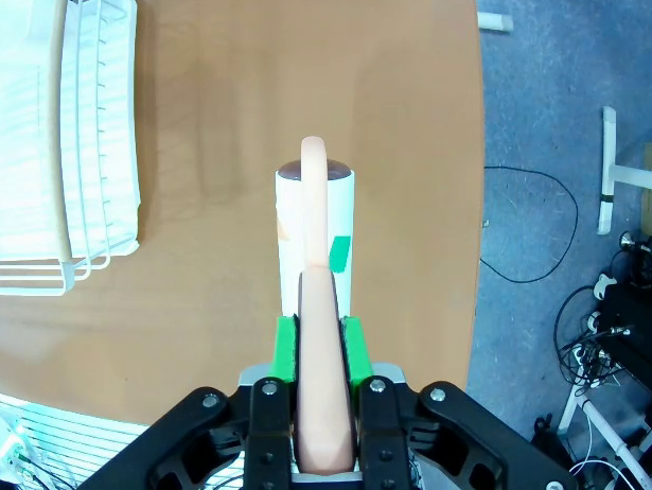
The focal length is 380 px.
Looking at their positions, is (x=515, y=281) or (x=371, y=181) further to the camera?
(x=515, y=281)

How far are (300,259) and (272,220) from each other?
0.22 m

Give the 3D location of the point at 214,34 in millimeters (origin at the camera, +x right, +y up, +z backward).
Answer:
(-119, 225, -358)

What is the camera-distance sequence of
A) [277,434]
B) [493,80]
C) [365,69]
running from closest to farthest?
[277,434]
[365,69]
[493,80]

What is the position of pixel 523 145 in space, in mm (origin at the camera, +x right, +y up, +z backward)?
(686, 348, -1193)

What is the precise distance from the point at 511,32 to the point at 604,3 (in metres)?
0.54

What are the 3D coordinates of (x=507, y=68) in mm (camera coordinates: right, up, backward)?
(622, 611, -1131)

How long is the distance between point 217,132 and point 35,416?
72.6 centimetres

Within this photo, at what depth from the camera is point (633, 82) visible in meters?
1.10

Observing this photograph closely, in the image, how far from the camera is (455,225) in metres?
0.40

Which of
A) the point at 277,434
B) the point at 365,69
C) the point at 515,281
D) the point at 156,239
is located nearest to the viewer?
the point at 277,434

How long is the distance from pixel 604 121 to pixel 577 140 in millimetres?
159

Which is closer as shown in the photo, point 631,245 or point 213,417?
point 213,417

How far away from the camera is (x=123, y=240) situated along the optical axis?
1.298 feet

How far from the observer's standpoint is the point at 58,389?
1.561 feet

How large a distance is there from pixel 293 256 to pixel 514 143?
1254 millimetres

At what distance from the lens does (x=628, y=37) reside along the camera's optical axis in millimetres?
1054

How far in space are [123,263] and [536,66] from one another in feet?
4.53

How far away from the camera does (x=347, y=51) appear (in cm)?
35.7

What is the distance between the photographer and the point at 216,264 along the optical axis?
1.363 feet

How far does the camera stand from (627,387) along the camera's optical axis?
4.663 ft

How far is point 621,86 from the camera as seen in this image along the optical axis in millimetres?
1110

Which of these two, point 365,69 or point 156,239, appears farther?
point 156,239
